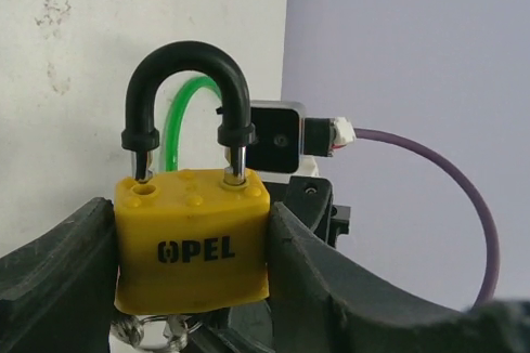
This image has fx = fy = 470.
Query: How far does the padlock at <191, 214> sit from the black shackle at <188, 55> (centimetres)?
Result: 4.2 cm
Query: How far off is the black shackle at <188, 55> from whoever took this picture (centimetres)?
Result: 11.9 cm
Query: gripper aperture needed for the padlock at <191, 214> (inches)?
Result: 1.5 in
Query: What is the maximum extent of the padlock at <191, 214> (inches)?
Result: 3.0 in
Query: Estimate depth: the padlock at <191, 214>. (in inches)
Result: 5.0 in
